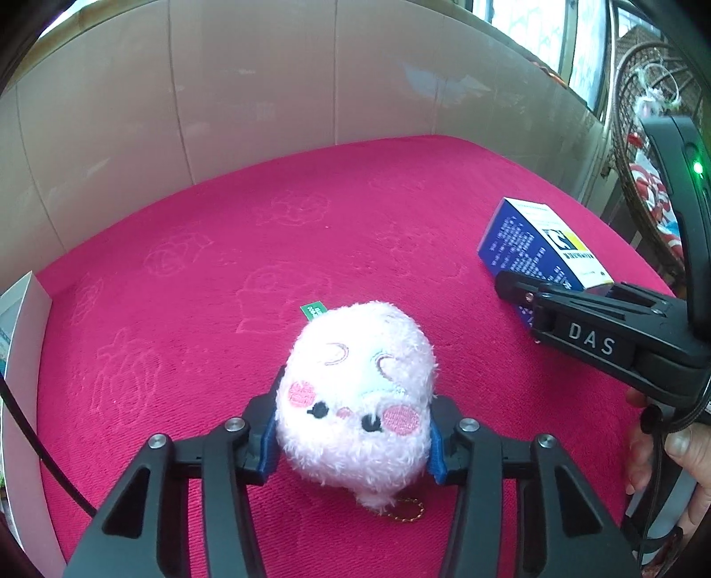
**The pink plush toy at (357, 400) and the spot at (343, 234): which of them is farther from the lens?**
The spot at (343, 234).

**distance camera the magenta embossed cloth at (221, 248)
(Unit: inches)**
Approximately 8.0 inches.

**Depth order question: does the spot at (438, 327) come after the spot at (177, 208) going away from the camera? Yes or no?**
No.

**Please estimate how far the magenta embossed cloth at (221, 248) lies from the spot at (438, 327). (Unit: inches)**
Approximately 6.9 inches.

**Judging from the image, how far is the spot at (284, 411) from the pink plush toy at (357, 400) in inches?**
Approximately 1.0 inches.

